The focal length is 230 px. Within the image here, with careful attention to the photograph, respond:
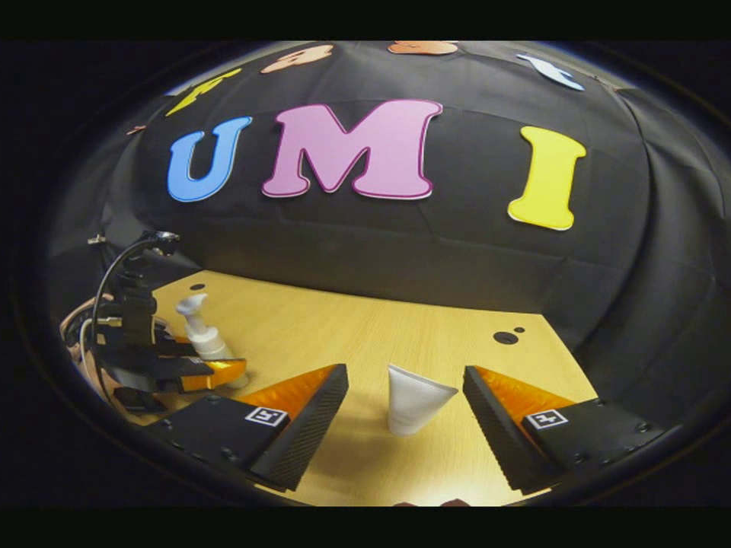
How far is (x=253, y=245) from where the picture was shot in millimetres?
605

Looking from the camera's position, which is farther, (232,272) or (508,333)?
(232,272)

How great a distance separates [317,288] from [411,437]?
1.626 feet

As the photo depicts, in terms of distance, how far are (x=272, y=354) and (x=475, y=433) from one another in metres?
0.353

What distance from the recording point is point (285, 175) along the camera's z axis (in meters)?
0.468

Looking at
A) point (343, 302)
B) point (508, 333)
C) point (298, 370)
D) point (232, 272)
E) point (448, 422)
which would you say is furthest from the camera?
point (232, 272)

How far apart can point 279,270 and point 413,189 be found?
43.4 cm

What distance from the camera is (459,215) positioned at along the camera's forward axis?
1.435ft

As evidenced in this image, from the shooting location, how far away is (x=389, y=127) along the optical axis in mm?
370

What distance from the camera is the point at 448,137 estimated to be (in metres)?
0.356

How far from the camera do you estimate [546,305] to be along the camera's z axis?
1.589 feet

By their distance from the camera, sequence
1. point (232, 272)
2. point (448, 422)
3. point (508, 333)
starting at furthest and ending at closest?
point (232, 272) > point (508, 333) > point (448, 422)

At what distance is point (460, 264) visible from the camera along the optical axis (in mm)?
497

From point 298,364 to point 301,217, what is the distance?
1.215 feet

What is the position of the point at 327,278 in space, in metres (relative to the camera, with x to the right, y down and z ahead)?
(-0.102, 0.013, 0.603)

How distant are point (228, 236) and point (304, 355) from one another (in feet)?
1.663

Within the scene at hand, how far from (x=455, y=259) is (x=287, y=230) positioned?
416 mm

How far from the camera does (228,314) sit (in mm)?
477

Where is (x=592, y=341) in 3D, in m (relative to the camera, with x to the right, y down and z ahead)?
(0.781, 0.252, 0.450)

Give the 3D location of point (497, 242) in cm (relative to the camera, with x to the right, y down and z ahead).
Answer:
(28.6, -8.6, 44.5)

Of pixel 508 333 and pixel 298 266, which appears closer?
pixel 508 333

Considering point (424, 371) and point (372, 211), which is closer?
point (424, 371)

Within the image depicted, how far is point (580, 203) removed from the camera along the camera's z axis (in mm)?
322
